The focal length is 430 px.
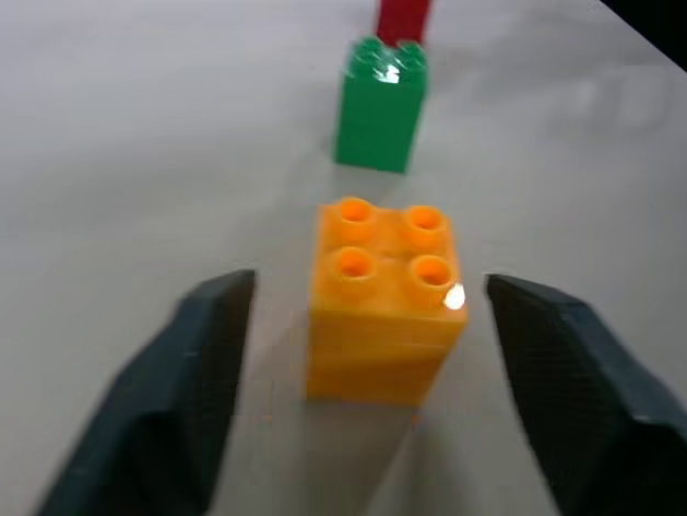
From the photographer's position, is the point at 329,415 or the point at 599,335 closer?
the point at 599,335

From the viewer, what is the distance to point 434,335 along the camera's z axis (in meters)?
0.093

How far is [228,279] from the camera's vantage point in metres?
0.092

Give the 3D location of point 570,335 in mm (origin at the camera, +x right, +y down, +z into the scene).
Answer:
(37, 13, 70)

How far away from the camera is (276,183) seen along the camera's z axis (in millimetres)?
173

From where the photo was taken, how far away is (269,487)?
97 millimetres

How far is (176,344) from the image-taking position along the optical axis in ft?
0.223

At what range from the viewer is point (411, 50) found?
6.76 inches

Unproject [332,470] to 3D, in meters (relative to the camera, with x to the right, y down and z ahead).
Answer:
(-0.003, 0.051, 0.101)

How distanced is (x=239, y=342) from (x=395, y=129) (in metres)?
0.118

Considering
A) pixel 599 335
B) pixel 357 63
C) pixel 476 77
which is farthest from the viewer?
pixel 476 77

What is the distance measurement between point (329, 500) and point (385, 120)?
0.438ft

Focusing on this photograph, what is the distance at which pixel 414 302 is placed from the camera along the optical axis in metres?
0.090

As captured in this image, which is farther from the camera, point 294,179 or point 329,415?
point 294,179

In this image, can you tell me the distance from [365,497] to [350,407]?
2.2cm

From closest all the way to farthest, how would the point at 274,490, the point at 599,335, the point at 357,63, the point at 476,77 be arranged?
the point at 599,335
the point at 274,490
the point at 357,63
the point at 476,77

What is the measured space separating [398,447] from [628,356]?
60 mm

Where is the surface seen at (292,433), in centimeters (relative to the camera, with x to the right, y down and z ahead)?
(-1.3, 4.3, 10.6)

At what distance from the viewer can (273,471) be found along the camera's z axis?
9.9cm

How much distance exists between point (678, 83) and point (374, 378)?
29.2cm

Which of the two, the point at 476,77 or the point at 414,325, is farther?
the point at 476,77

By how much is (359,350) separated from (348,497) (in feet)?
0.112

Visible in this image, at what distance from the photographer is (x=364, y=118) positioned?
0.171m
